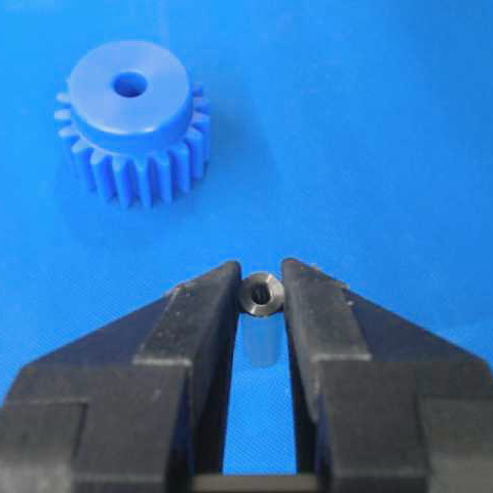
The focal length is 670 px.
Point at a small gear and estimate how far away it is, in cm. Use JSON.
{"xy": [135, 118], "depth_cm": 27.0}
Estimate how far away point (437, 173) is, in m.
0.32
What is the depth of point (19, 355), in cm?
26.7
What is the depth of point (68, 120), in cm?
28.6
